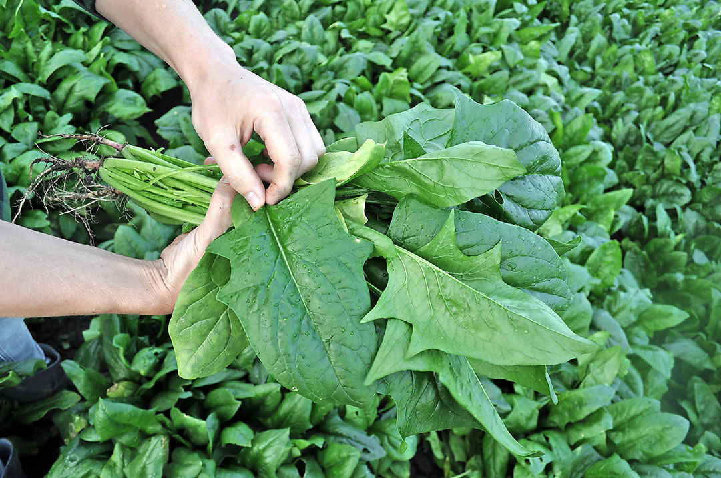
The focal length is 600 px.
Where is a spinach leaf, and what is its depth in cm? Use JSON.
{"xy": [468, 304], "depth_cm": 49.3}
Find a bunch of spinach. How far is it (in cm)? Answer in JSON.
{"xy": [422, 268], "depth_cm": 51.4}
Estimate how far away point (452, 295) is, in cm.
50.1
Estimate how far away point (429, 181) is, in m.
0.524
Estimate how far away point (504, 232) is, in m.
0.532
